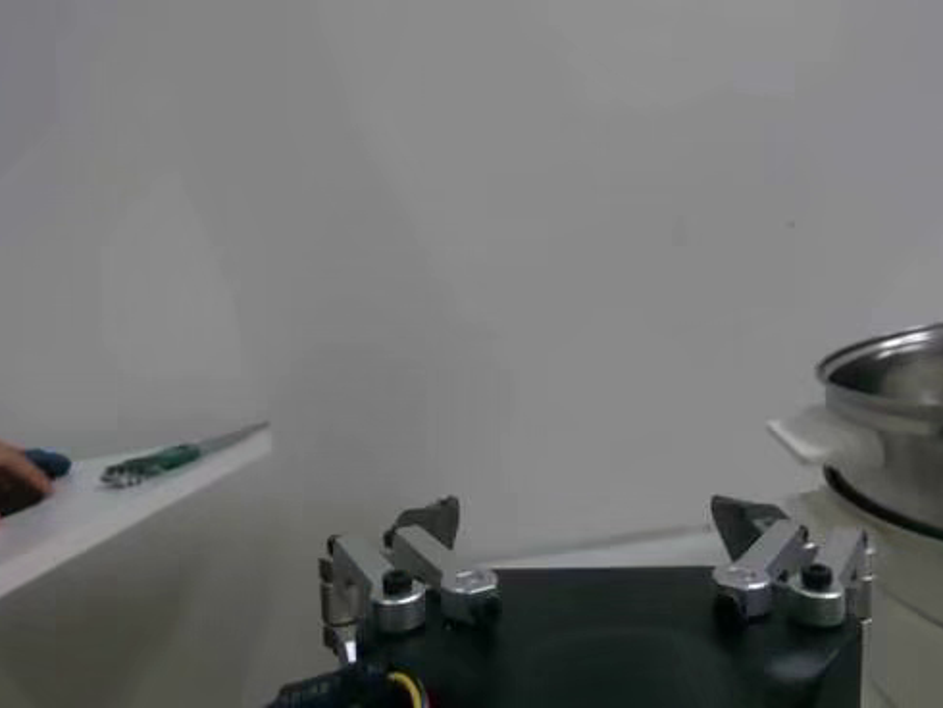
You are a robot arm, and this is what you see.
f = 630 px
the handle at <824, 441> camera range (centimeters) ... 36.9
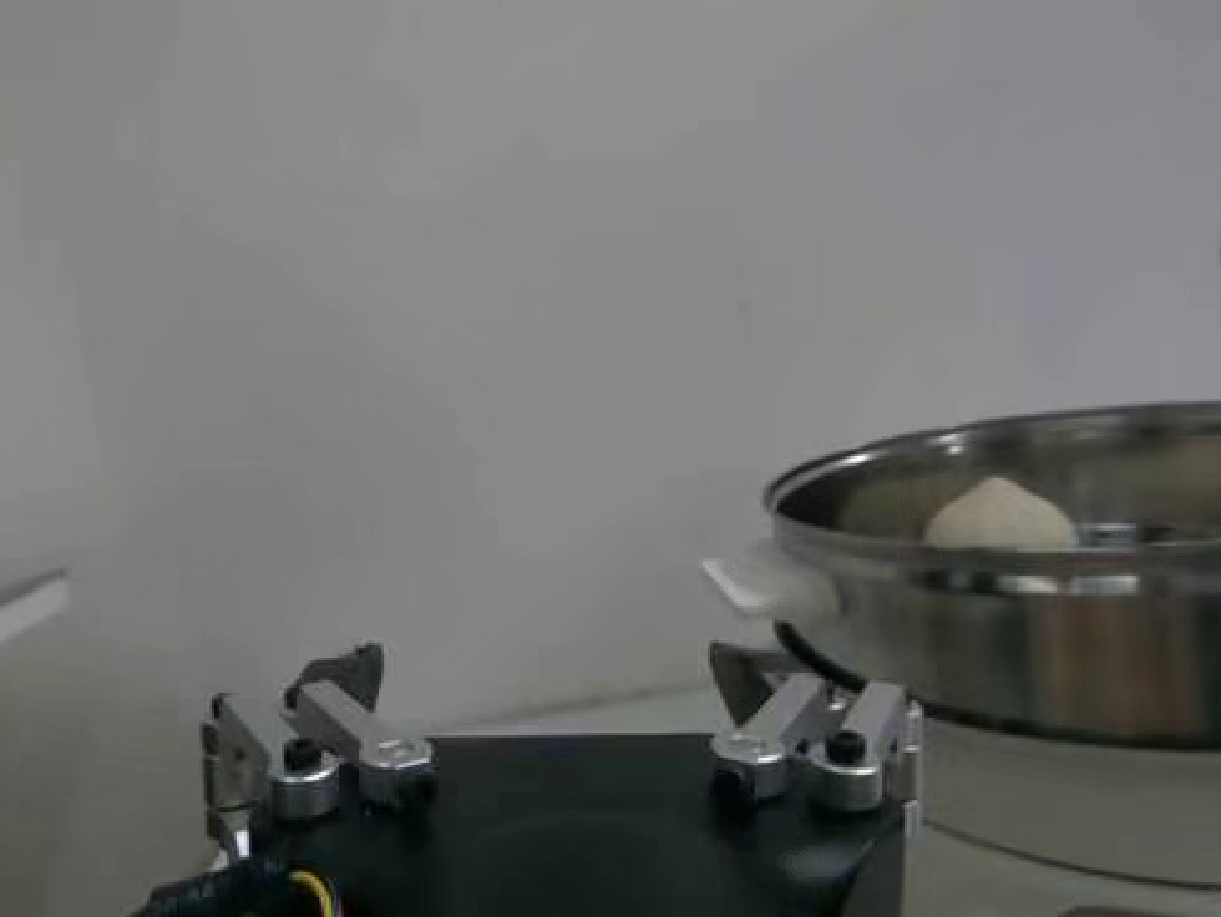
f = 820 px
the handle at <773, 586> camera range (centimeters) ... 37.8
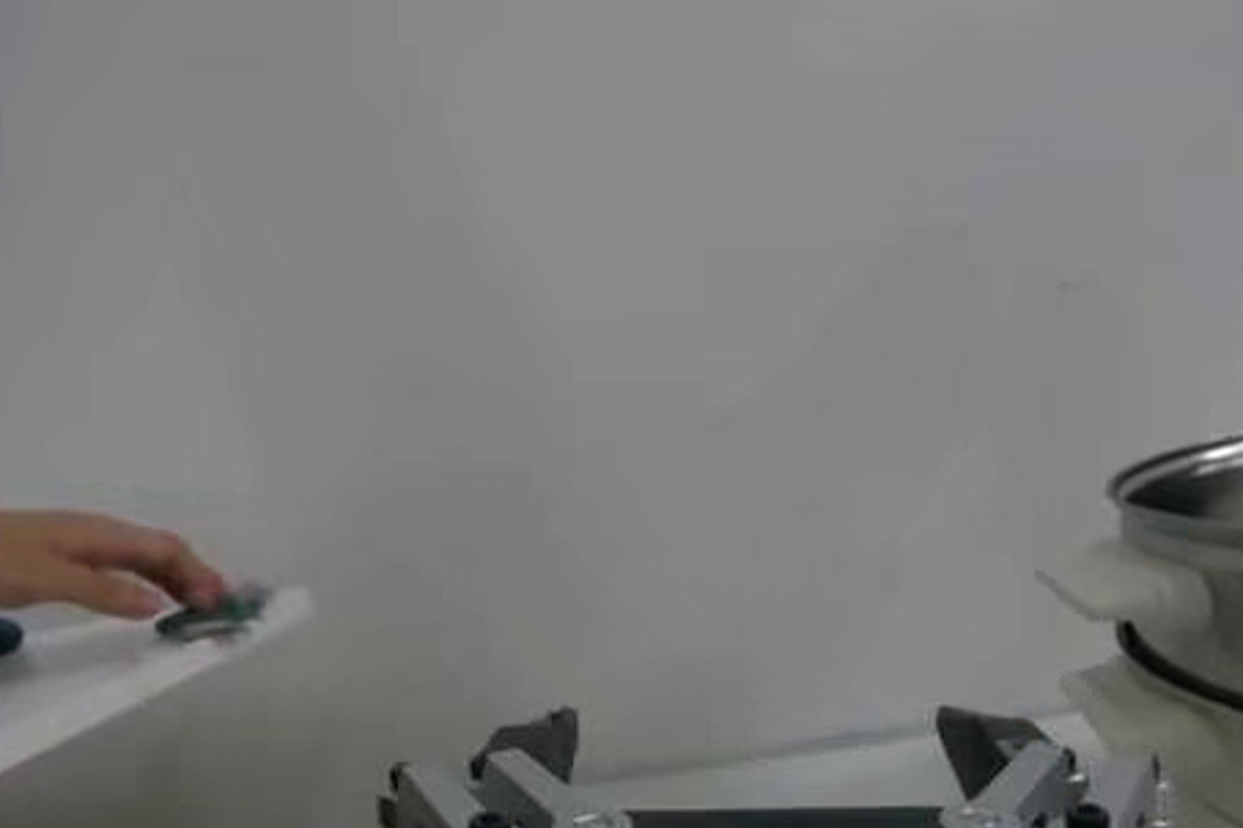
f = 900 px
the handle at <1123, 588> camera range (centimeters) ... 36.0
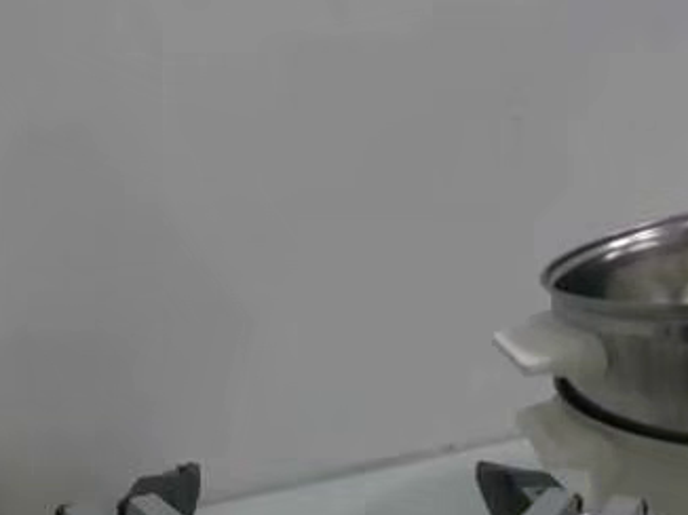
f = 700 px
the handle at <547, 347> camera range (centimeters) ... 39.2
